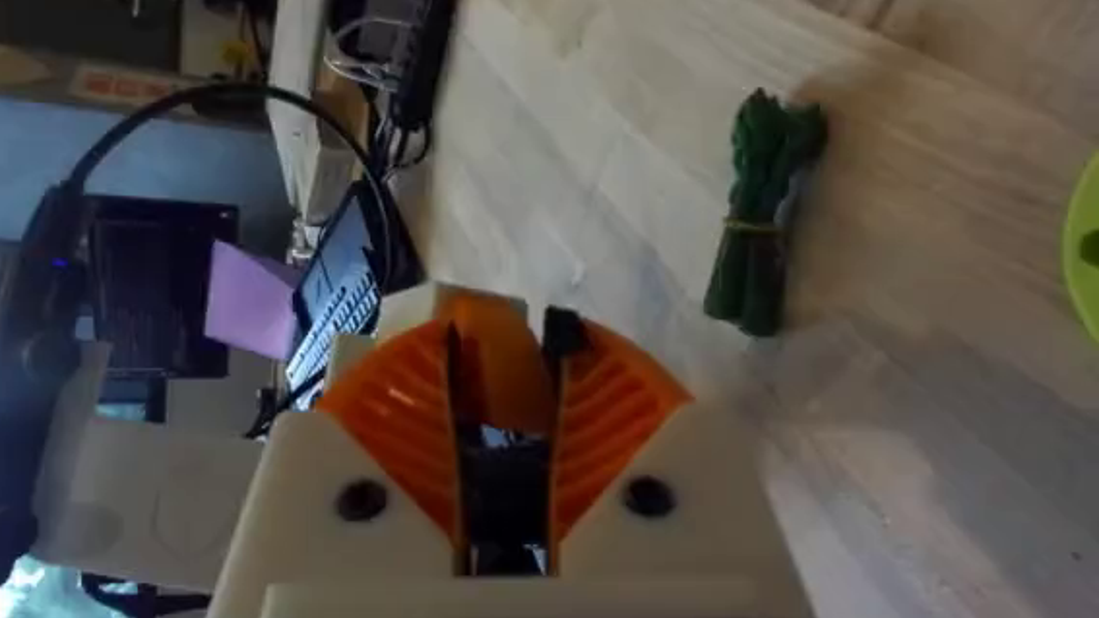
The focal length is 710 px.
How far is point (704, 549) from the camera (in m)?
0.123
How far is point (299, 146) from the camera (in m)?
1.858
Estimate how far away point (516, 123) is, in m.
0.567
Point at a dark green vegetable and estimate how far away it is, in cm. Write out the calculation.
Pixel: (756, 210)
Edge pixels: (734, 323), (786, 105)
Span in pixels = √((786 - 734)² + (323 - 105)²) = 224 px
True span ≈ 9.4 cm
Distance from the camera = focal length × true span / span in pixels = 710 × 9.4 / 224 = 29.8 cm
